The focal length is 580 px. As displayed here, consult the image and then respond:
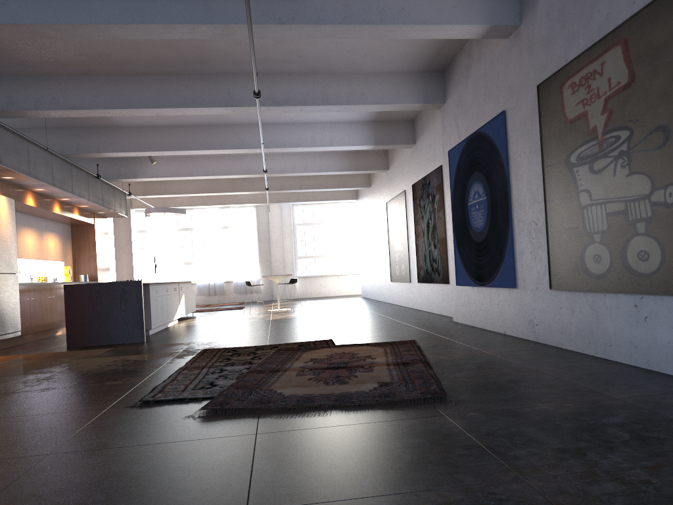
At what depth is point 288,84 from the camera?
886 cm

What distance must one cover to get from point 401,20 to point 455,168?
3.06 meters

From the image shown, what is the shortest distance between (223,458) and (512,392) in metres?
2.03

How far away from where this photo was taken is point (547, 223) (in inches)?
235

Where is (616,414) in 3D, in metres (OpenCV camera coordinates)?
(1.42, 0.83, 3.25)

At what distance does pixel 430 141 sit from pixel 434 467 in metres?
9.09

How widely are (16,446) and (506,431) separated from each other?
2759mm

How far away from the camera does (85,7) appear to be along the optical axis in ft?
18.7

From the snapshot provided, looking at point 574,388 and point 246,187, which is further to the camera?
point 246,187

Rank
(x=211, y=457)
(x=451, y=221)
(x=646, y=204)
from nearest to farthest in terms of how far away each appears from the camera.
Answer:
(x=211, y=457)
(x=646, y=204)
(x=451, y=221)

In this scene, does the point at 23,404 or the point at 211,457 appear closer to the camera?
the point at 211,457

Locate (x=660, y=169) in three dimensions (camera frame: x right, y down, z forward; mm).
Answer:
(2156, -687, 4199)

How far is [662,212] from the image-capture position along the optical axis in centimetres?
421

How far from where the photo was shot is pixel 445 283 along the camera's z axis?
34.4 feet

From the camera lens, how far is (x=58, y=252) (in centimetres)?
1318

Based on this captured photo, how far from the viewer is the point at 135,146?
37.1ft

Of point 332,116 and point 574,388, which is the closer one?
point 574,388

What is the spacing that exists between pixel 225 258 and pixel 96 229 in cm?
861

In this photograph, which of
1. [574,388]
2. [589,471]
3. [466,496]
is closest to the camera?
[466,496]

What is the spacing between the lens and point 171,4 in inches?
229

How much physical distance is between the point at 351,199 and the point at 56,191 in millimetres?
11263

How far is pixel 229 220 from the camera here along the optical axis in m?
22.8

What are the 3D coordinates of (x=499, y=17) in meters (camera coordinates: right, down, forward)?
(1.50, -2.69, 6.32)
